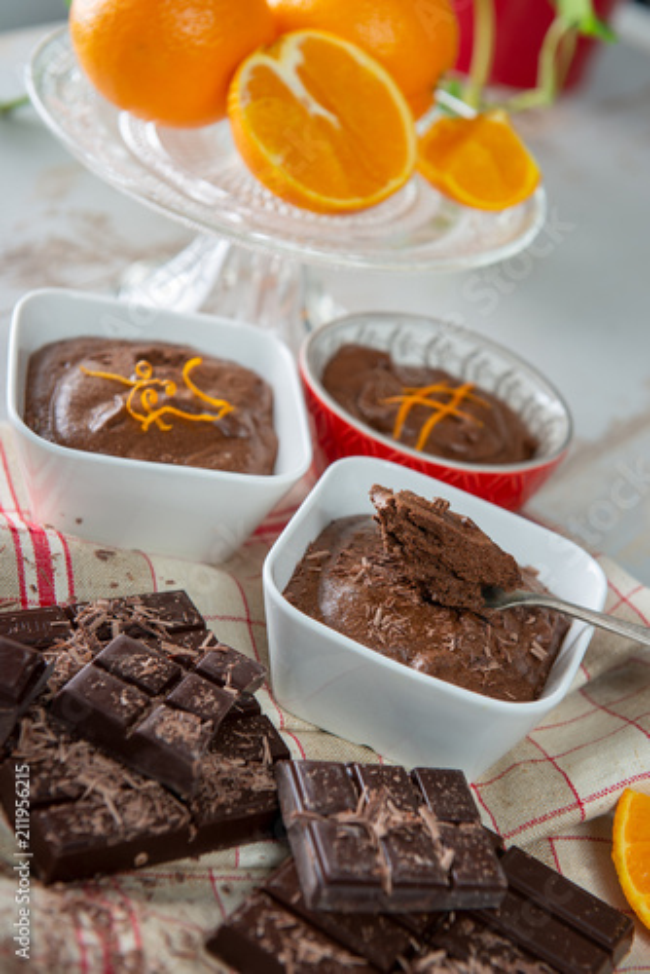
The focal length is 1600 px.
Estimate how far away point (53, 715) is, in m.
0.481
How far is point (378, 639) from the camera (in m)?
0.505
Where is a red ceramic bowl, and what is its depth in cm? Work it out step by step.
Pixel: (460, 365)
Endpoints: (300, 353), (567, 445)
Apparent span = √((567 − 300)² + (445 − 353)²) = 282 px
Real span ≈ 11.1 cm
Distance = focal length × real span ÷ apparent span = 1600 × 11.1 ÷ 282 = 63.0 cm
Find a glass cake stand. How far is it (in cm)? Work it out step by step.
Pixel: (253, 215)
Endpoints: (32, 98), (506, 258)
Apparent span = √((506 − 32)² + (258 − 98)²) = 500 px
Real span ≈ 19.4 cm
Distance = focal length × real span ÷ apparent span = 1600 × 19.4 ÷ 500 = 62.1 cm
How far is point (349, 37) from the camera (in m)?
0.609
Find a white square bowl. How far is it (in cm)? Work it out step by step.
Pixel: (392, 684)
Endpoints: (267, 602), (575, 673)
Apparent span = √((575 − 267)² + (673 − 602)²) = 316 px
Real span ≈ 10.1 cm
Distance = focal length × real span ÷ apparent span = 1600 × 10.1 ÷ 316 = 51.1 cm
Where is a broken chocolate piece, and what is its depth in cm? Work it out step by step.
Pixel: (386, 838)
Endpoints: (281, 807), (503, 875)
Apparent span = √((503 − 281)² + (875 − 807)²) = 232 px
Real span ≈ 6.8 cm
Distance = focal length × real span ÷ apparent span = 1600 × 6.8 ÷ 232 = 46.9 cm
